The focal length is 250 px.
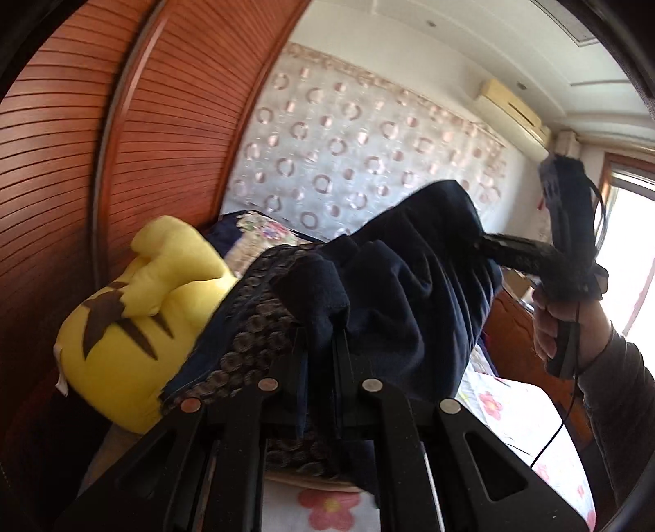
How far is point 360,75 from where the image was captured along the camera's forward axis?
144.4 cm

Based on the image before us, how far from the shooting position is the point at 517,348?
1.25 m

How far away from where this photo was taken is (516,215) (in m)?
1.76

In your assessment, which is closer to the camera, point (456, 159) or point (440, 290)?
point (440, 290)

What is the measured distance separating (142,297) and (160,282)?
0.03 meters

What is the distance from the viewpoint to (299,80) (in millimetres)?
1473

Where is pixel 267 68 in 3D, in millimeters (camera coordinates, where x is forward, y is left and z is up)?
(758, 216, 843)

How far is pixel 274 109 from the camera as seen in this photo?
5.179 feet

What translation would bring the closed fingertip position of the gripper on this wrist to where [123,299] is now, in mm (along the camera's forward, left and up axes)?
(104, 237, 6)

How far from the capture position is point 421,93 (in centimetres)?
146.2

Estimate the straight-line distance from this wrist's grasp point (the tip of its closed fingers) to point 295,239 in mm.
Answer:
1142

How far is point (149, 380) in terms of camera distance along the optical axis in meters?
0.23

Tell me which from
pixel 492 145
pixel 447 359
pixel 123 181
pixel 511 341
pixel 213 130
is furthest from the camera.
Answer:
pixel 492 145

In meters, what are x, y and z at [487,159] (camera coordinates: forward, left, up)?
(1.605, -1.382, 0.957)

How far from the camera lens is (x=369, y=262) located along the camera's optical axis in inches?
5.36

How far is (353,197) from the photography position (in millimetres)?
1857

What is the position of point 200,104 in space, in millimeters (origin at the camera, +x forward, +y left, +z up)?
(535, 339, 483)

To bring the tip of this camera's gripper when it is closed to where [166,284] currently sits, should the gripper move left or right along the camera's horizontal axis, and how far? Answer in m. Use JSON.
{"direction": "left", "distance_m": 0.203}

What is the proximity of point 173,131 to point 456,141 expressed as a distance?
1943 mm

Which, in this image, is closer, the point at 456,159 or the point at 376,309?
the point at 376,309

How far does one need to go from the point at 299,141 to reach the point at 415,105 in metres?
0.94

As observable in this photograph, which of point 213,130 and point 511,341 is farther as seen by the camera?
point 511,341

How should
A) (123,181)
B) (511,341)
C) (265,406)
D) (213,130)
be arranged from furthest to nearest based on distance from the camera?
(511,341) → (213,130) → (123,181) → (265,406)

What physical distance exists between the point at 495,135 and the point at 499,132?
0.06 m

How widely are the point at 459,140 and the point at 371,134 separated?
721 mm

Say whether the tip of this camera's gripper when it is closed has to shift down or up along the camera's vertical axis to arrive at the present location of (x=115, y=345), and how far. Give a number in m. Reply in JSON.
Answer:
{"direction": "down", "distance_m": 0.048}

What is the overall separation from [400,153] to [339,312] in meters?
1.93
